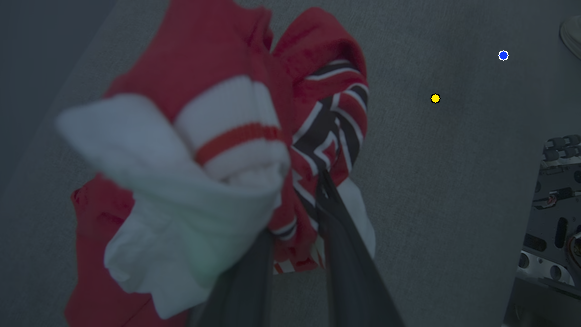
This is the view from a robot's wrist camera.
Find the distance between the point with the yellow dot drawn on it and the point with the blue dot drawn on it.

11 centimetres

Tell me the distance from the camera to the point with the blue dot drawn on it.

23 centimetres

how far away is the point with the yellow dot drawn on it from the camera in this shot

21 centimetres

